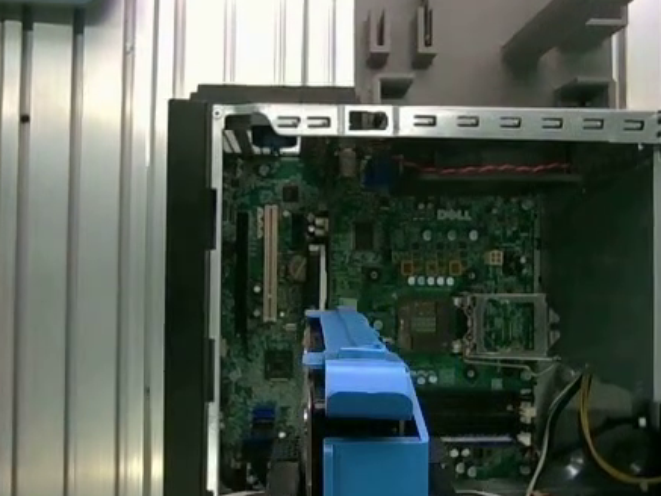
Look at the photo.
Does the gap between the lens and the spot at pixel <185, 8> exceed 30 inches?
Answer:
nope
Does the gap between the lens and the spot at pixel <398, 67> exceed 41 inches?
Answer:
nope
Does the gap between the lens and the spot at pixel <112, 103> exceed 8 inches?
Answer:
yep
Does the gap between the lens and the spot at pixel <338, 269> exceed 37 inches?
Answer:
nope
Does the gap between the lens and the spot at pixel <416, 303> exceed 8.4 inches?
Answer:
yep
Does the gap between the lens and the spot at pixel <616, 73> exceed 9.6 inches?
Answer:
yep
